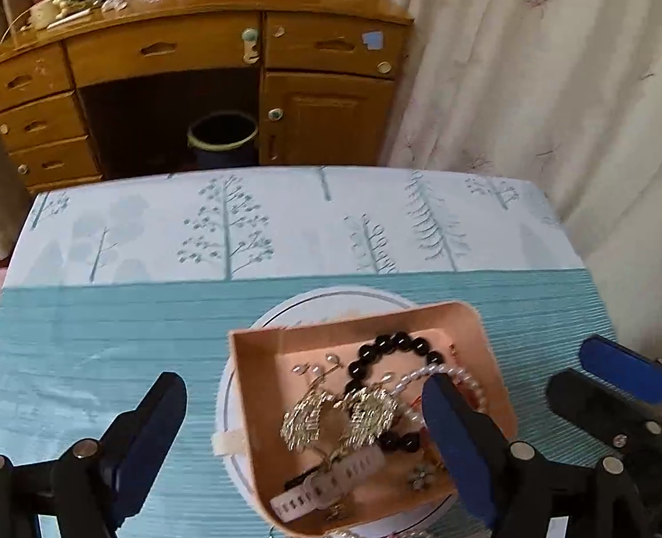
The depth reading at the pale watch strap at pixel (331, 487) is 158mm.
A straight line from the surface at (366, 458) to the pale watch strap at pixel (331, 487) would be 27mm long.
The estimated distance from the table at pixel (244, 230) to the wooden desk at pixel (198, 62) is 632mm.
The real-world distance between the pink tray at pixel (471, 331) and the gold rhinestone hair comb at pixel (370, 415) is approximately 101mm.
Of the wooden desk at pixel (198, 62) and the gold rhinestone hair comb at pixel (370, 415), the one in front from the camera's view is the gold rhinestone hair comb.
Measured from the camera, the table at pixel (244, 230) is 314mm away.
